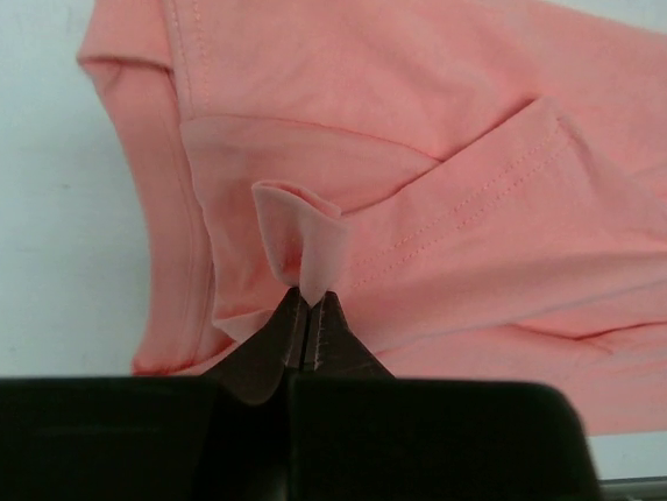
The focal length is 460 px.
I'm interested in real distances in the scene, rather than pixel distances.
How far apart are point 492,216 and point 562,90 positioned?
0.199 feet

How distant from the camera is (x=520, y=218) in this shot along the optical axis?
8.28 inches

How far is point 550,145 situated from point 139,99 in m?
0.173

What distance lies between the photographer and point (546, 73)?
0.192 m

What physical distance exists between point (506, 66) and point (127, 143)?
158mm

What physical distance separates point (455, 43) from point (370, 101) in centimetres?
4.0

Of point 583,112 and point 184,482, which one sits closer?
point 184,482

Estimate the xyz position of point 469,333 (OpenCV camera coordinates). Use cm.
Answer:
(7.2, 4.4, 24.4)

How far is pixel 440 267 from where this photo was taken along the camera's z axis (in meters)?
0.212

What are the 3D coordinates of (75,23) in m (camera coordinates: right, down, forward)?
(-0.093, -0.081, 0.161)

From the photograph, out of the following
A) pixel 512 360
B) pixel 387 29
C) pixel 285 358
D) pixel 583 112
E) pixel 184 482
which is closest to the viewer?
pixel 184 482

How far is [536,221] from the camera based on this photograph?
21.1 centimetres

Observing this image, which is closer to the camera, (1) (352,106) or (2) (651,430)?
(1) (352,106)

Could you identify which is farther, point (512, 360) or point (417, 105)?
point (512, 360)

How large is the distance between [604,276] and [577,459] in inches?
8.86

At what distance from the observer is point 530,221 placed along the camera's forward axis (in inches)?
8.32

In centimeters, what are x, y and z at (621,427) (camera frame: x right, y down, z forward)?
(19.1, 11.7, 30.3)

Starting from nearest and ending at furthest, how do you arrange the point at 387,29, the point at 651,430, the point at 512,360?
the point at 387,29 → the point at 512,360 → the point at 651,430

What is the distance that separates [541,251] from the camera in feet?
0.703

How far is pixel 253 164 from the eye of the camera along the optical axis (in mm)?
185

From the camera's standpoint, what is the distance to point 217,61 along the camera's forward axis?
6.65 inches

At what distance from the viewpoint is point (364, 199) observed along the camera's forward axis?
20.1 centimetres

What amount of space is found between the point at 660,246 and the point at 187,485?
0.255 metres
